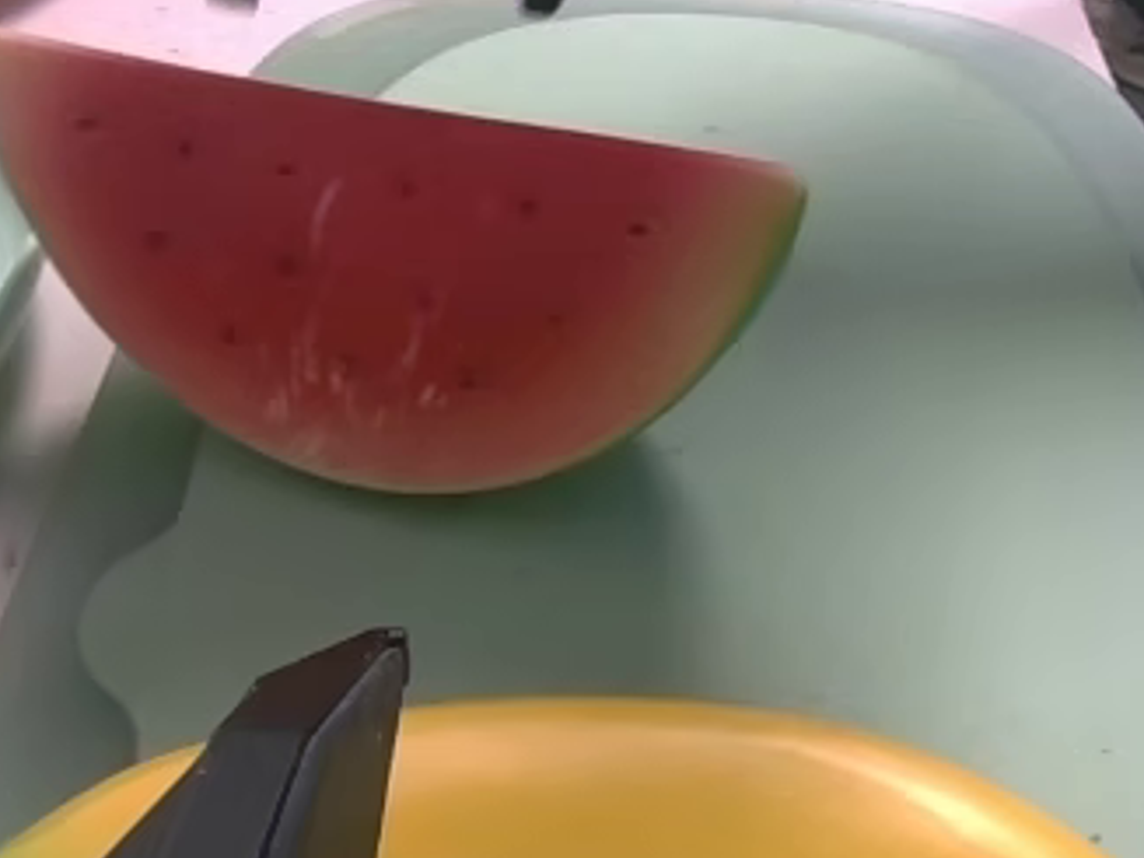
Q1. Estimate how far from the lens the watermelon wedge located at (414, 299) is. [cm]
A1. 19.0

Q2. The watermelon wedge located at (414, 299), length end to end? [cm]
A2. 9.9

